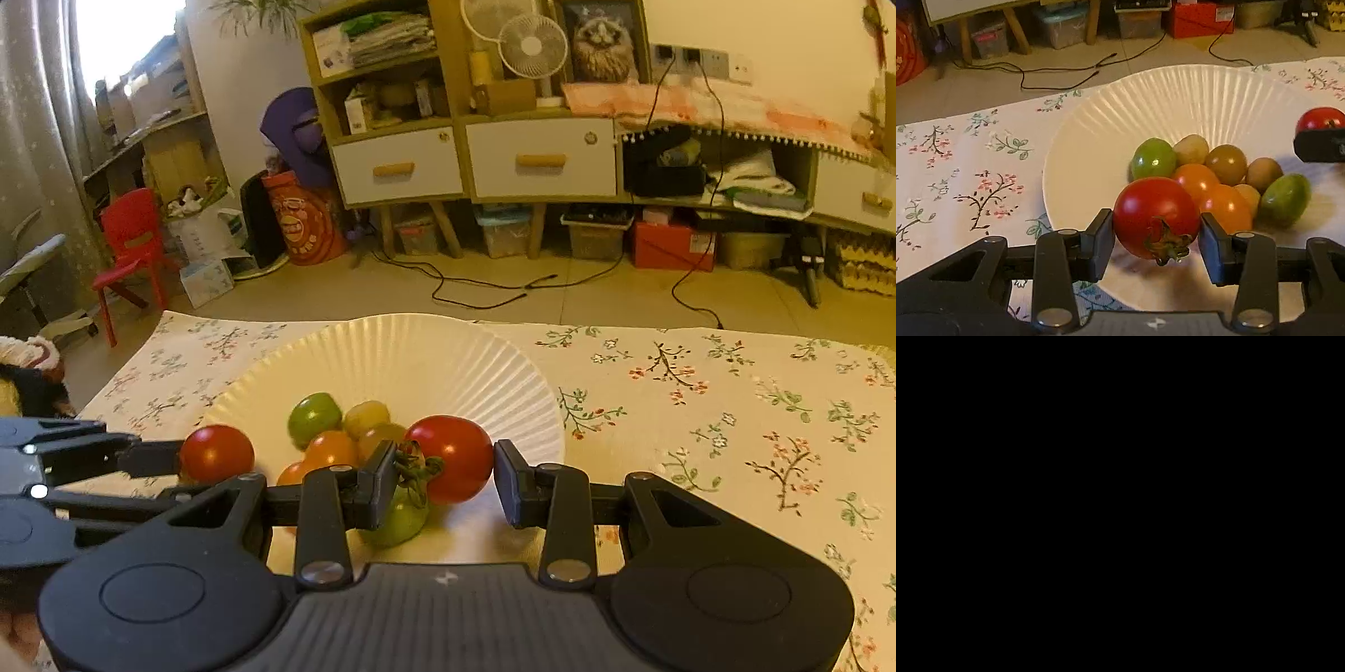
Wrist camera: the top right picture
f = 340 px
Prompt: Which is at a greater distance from the camera, the white paper plate @ [1202, 98] or the red tomato @ [1156, 215]?
Response: The white paper plate

Prompt: Give me the width of the red tomato @ [1156, 215], please.
Response: Roughly 1.4 in

Prompt: Depth reading at the floral tablecloth @ [919, 176]?
Response: Roughly 9.6 in

